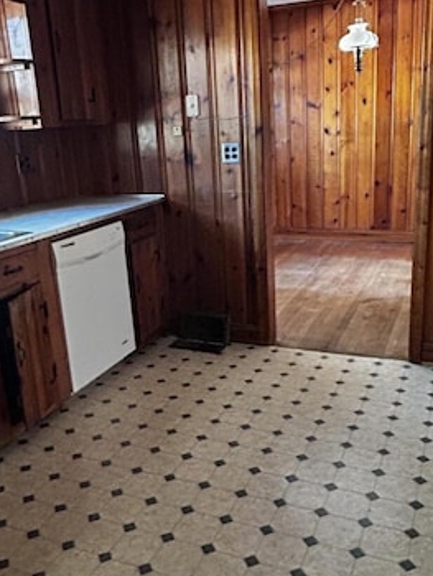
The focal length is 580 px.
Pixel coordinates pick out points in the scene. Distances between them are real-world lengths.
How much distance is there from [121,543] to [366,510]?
2.97 feet

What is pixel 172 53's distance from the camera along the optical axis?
11.8 feet

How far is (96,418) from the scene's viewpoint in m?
2.93

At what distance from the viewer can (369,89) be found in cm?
605

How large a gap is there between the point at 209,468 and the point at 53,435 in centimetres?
84

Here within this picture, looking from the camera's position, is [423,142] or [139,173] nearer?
[423,142]

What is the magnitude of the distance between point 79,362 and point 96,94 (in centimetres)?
169

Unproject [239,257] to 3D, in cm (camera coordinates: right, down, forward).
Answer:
(14, -20, 374)

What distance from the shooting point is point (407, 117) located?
19.6 feet

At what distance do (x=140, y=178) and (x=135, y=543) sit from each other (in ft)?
8.18

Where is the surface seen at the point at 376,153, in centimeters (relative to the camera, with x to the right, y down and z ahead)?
(169, -143, 621)

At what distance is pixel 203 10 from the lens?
3468mm

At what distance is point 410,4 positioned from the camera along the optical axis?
5678 millimetres

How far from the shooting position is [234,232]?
3.73 meters

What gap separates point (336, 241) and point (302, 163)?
97cm

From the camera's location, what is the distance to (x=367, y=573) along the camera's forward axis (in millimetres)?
1864

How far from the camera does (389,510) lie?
84.7 inches

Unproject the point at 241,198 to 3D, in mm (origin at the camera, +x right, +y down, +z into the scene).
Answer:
(150, -568, 3659)

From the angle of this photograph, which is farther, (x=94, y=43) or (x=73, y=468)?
(x=94, y=43)

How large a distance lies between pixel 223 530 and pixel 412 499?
733 mm

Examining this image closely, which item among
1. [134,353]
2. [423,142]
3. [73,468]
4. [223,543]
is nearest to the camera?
[223,543]

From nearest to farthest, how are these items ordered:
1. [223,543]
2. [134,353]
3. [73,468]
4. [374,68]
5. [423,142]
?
[223,543] < [73,468] < [423,142] < [134,353] < [374,68]
